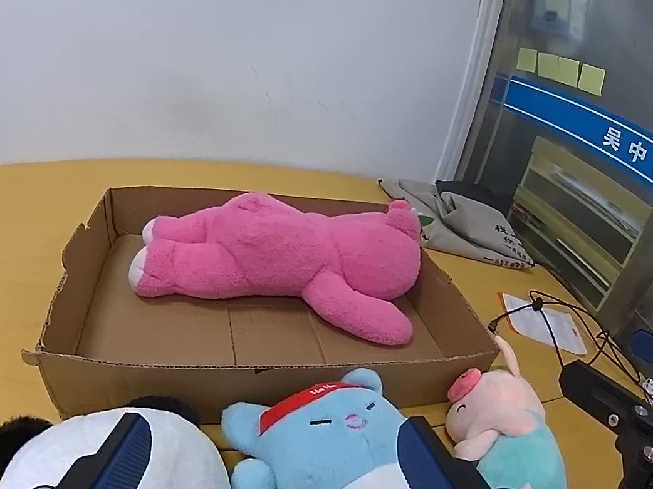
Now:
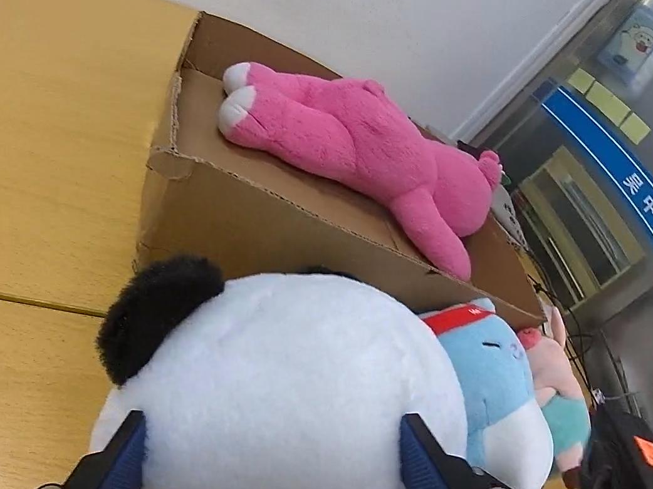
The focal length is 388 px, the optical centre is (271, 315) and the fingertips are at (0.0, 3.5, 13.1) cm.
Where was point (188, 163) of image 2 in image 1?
[34, 356]
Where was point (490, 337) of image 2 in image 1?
[320, 415]
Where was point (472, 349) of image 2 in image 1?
[298, 431]
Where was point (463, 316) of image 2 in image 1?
[300, 400]
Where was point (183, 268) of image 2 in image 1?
[14, 424]
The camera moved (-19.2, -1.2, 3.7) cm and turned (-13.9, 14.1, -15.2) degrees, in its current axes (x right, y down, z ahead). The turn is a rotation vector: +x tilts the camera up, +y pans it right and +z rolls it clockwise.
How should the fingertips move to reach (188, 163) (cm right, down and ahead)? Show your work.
Match in image 1: (34, 356)
Lens distortion: too large to triangulate
Depth ~ 16.2 cm
Right of the camera ~ -3.7 cm
Down from the camera ~ -6.8 cm
From the fingertips = (right, down, depth) - fingertips = (-3.7, -6.8, 16.2) - (0.0, 3.5, 13.1) = (-3.7, -10.3, 3.1) cm
Would closing now pinch that exact spot? no
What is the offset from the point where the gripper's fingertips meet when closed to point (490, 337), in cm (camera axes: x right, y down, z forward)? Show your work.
Match in image 1: (320, 415)
Lens distortion: too large to triangulate
Depth ~ 23.2 cm
Right of the camera ~ 14.8 cm
Down from the camera ~ 1.5 cm
From the fingertips = (right, down, depth) - fingertips = (14.8, 1.5, 23.2) - (0.0, 3.5, 13.1) = (14.8, -2.0, 10.1) cm
Would closing now pinch that exact spot? no
